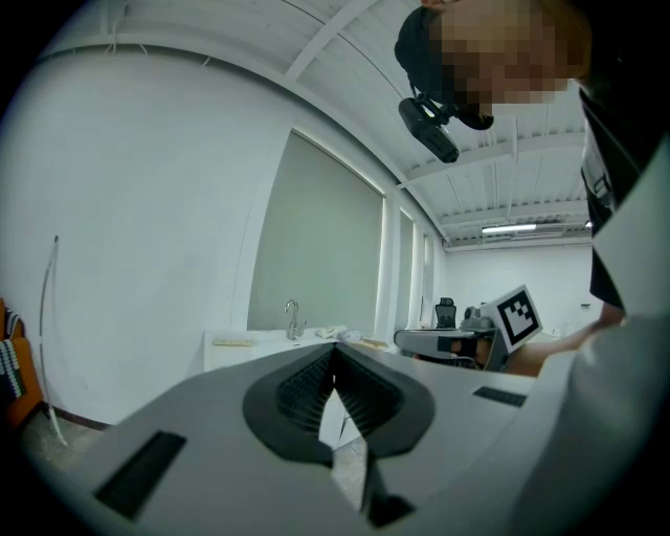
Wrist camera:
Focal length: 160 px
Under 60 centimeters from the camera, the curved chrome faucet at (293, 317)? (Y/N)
N
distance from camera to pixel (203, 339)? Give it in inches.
25.7 inches
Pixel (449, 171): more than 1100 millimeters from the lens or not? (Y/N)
Y
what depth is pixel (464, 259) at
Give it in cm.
359.3 centimeters
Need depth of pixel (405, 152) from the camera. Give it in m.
1.660 meters
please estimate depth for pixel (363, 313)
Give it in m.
1.799 meters
